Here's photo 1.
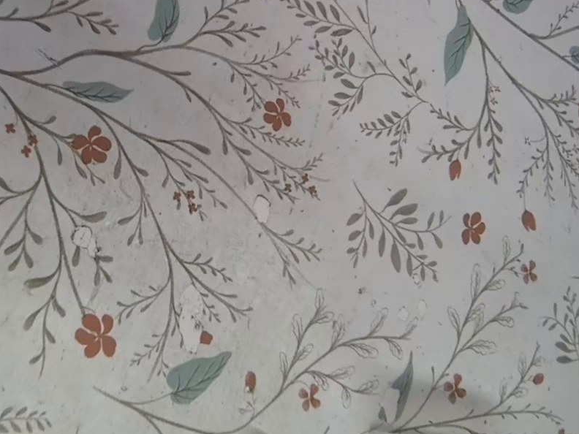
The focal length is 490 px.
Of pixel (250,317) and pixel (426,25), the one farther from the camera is pixel (426,25).
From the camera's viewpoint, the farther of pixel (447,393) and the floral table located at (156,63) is pixel (447,393).
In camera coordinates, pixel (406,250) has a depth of 11.2 inches.
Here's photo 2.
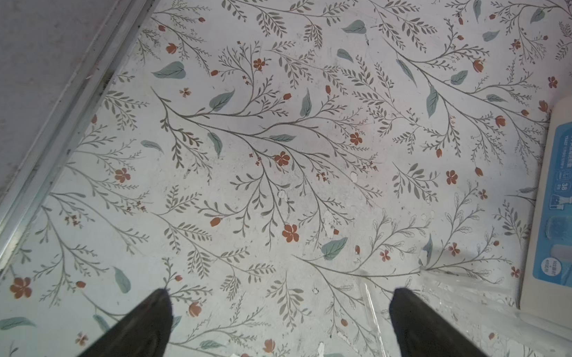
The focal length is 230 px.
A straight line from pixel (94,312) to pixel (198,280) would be 3.7 inches long.
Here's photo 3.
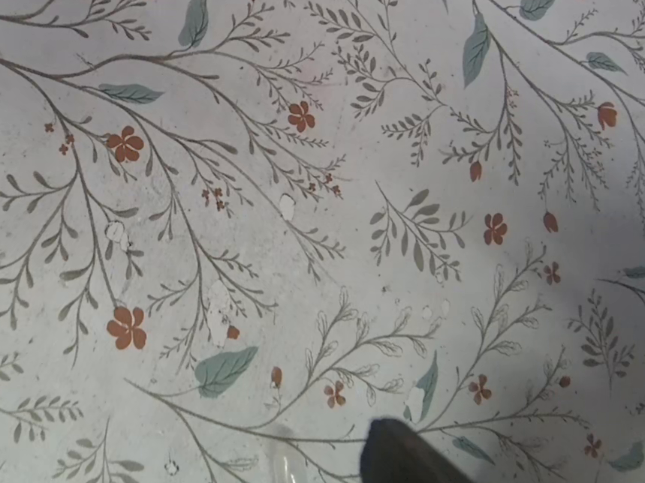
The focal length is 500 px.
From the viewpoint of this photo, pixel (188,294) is 9.1 inches away.
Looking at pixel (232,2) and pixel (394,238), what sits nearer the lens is pixel (232,2).
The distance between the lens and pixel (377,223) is 11.2 inches.
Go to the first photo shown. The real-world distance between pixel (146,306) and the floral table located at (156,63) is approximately 4.0 inches.
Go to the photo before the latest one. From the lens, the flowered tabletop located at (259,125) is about 10.2 inches away.
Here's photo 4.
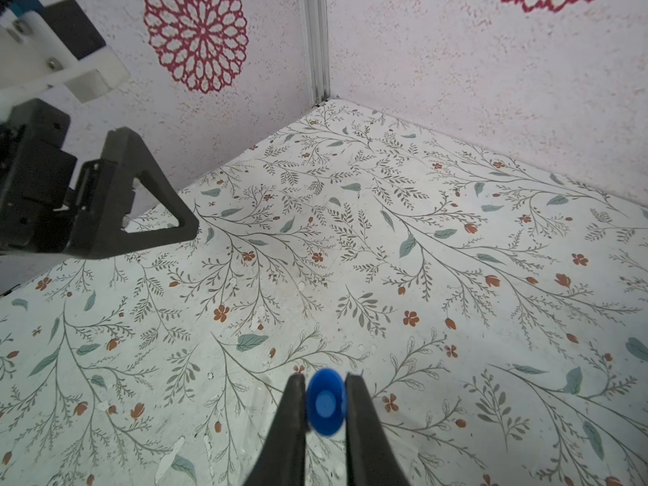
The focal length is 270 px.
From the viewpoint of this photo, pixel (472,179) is 16.0 inches away.
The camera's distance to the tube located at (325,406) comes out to 3.4 inches.
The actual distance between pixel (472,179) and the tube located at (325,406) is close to 16.3 inches.
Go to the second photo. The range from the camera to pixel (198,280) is 9.3 inches.
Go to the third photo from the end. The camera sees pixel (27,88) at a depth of 9.4 inches.
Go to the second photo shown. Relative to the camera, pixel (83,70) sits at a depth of 11.1 inches.
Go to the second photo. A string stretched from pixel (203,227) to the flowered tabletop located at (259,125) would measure 4.6 inches.
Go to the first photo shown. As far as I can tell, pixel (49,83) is 7.2 inches from the camera.
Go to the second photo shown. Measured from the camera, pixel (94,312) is 8.7 inches away.
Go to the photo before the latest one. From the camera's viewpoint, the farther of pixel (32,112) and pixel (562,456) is pixel (562,456).
